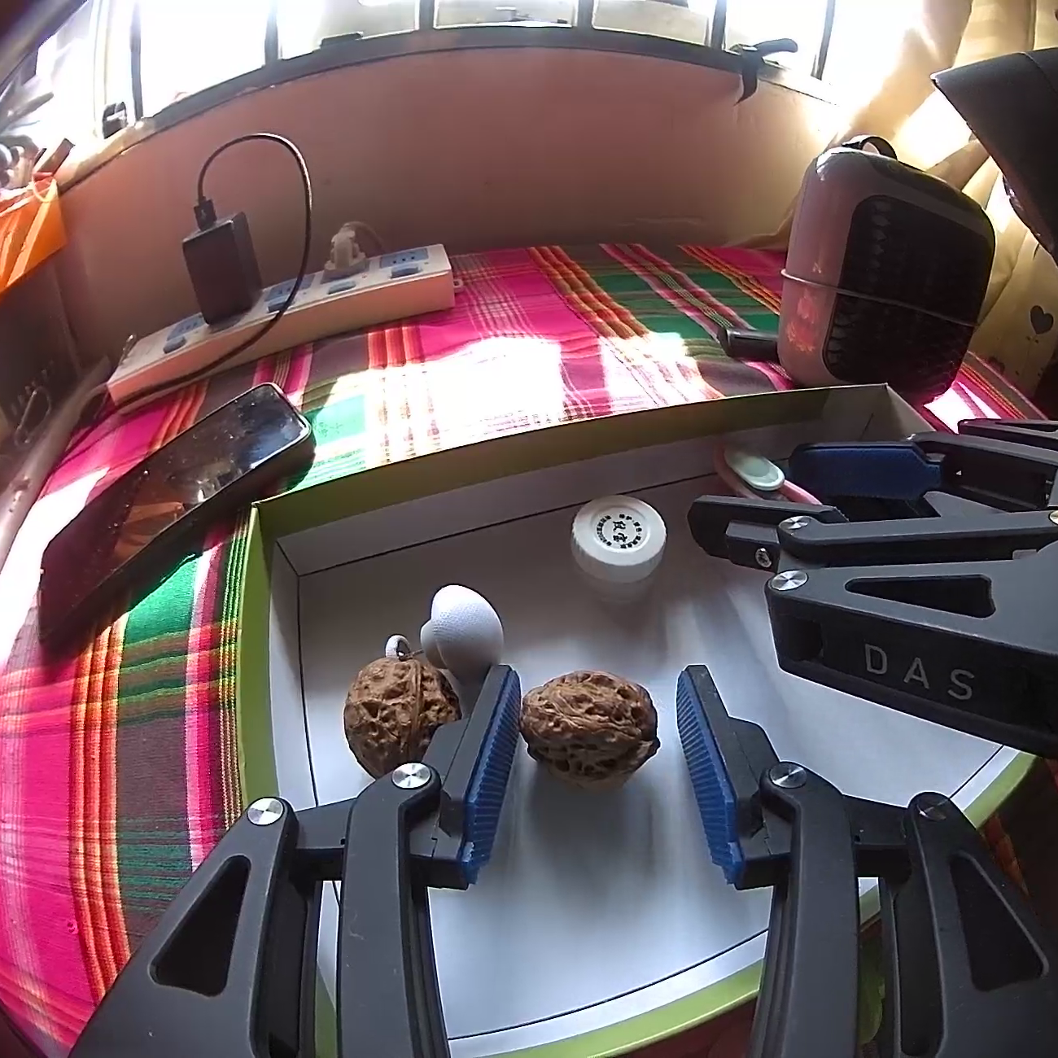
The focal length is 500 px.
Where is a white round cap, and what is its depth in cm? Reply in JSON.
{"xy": [617, 534], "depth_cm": 13.9}
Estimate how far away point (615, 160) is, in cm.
36.1
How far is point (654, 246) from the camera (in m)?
0.389
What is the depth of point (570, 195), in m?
0.376
